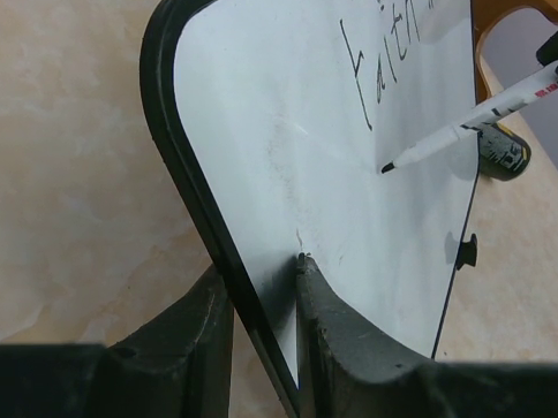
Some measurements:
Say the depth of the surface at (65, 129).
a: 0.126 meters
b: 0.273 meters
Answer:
b
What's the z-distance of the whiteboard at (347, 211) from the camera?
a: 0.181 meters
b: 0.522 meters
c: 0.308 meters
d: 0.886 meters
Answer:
a
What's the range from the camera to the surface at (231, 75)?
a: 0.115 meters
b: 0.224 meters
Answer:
a
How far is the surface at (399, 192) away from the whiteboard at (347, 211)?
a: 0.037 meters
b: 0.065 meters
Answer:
b
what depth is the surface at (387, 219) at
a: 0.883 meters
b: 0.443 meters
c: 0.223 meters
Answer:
c
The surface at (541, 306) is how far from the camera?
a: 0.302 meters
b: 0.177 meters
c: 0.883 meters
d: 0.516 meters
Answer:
d
